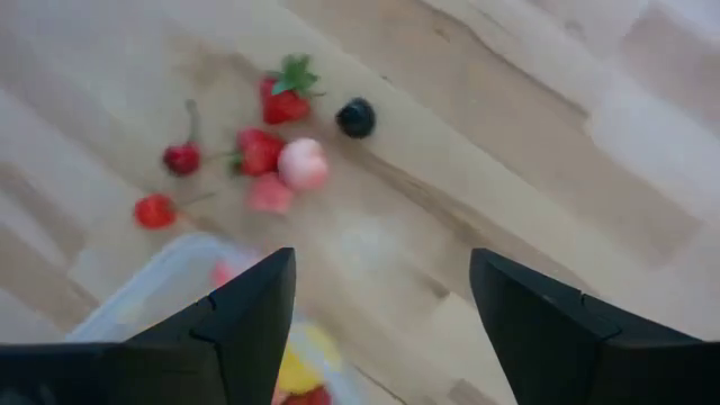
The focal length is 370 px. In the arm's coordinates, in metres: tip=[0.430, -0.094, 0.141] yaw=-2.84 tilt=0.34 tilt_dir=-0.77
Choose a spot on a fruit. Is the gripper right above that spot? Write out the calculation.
Fruit: at (353, 118)
Where the gripper would land: (410, 217)
Offset right in the picture: about -0.036 m
Offset up in the picture: about 0.066 m
Picture right, in the arm's axes = (cos(yaw), sin(yaw)) = (cos(-2.84), sin(-2.84)) = (-0.955, -0.297)
Picture up, in the arm's axes = (-sin(yaw), cos(yaw)) = (0.297, -0.955)
Move = offset right * picture right + offset up * picture up = -0.036 * (-0.955, -0.297) + 0.066 * (0.297, -0.955) = (0.054, -0.052) m
New position = tip + move = (0.430, -0.094) + (0.054, -0.052) = (0.484, -0.146) m
Distance to move = sqrt(0.054^2 + (-0.052)^2) = 0.075 m
Lined up (within 0.02 m)? 0.075 >= 0.02, so no
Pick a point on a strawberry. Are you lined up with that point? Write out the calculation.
Strawberry: at (261, 145)
Where the gripper would land: (410, 217)
Offset right in the picture: about -0.093 m
Offset up in the picture: about 0.048 m
Picture right, in the arm's axes = (cos(yaw), sin(yaw)) = (cos(-2.84), sin(-2.84)) = (-0.955, -0.297)
Picture up, in the arm's axes = (-sin(yaw), cos(yaw)) = (0.297, -0.955)
Move = offset right * picture right + offset up * picture up = -0.093 * (-0.955, -0.297) + 0.048 * (0.297, -0.955) = (0.103, -0.018) m
New position = tip + move = (0.430, -0.094) + (0.103, -0.018) = (0.533, -0.112) m
Distance to move = sqrt(0.103^2 + (-0.018)^2) = 0.105 m
Lined up (within 0.02 m)? 0.105 >= 0.02, so no
